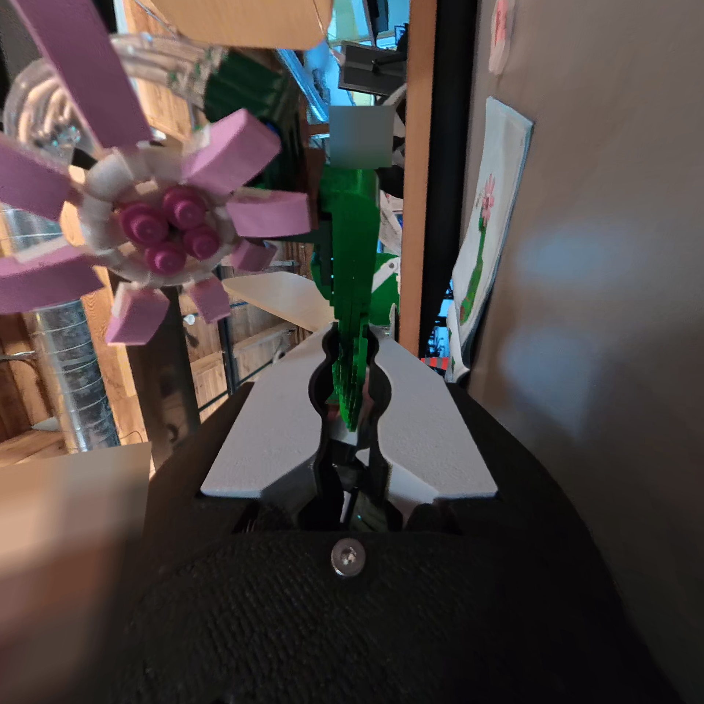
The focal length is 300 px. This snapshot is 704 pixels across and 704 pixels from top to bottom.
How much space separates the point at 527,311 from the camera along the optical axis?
159 millimetres

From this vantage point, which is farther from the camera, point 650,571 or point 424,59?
point 424,59

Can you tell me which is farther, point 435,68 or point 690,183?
point 435,68

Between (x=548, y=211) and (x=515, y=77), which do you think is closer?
(x=548, y=211)

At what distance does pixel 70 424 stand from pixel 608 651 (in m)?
2.442

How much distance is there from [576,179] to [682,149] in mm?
50

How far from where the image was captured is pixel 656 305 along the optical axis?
7.5 centimetres

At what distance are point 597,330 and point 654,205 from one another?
0.123 ft

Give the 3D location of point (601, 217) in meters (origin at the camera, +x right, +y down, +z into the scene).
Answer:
(0.083, -0.045, 0.098)

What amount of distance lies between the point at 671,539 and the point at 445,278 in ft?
1.373

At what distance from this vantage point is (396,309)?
1.906ft

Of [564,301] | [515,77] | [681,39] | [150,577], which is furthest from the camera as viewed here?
[515,77]

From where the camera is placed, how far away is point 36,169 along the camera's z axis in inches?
2.01

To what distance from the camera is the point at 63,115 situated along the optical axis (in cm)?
42.3

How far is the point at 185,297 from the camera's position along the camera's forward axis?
135.77 inches

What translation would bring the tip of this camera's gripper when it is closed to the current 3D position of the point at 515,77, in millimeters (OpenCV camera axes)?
(106, -164, 38)

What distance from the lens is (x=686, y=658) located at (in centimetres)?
6.4

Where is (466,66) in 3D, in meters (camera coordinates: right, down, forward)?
(0.145, -0.362, 0.375)

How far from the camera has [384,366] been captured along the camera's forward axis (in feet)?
0.338

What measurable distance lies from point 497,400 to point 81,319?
227.7cm

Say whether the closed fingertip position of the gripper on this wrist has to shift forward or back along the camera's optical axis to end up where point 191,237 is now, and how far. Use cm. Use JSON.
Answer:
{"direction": "back", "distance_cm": 9.1}

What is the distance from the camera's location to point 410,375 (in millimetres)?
99

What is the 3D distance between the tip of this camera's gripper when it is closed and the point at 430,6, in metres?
0.438

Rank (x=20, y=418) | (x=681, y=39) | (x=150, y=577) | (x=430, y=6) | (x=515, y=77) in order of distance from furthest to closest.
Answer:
(x=20, y=418), (x=430, y=6), (x=515, y=77), (x=681, y=39), (x=150, y=577)

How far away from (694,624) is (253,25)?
53.3cm

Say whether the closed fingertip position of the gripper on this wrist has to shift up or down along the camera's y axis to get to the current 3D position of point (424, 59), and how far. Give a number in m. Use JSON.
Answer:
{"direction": "up", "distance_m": 0.338}

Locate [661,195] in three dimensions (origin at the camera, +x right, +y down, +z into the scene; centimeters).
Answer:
(7.8, -4.0, 7.5)
